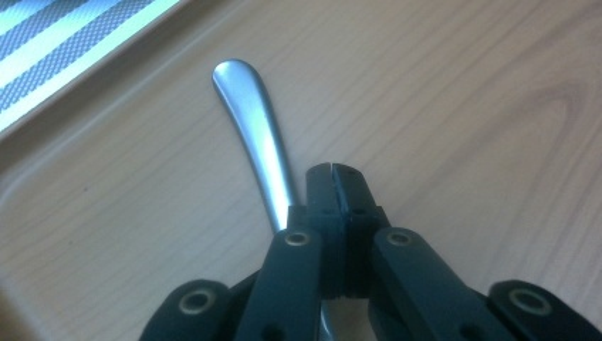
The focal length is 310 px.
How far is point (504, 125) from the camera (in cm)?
12.4
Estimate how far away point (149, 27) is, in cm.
12.3
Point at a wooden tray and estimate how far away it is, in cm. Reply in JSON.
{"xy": [460, 107], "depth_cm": 12.6}
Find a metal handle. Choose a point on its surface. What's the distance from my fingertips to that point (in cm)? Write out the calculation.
Where the fingertips would meet: at (329, 188), depth: about 11.2 cm
Metal handle: at (257, 152), depth: about 11.4 cm
Ahead = object depth - fingertip depth = 11.4 - 11.2 = 0.2 cm
Right of the fingertips: about -2.6 cm
Down from the fingertips: about -1.3 cm
Distance = sqrt(ahead^2 + right^2 + down^2) = sqrt(0.2^2 + (-2.6)^2 + (-1.3)^2) = 2.9 cm
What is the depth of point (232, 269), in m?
0.105
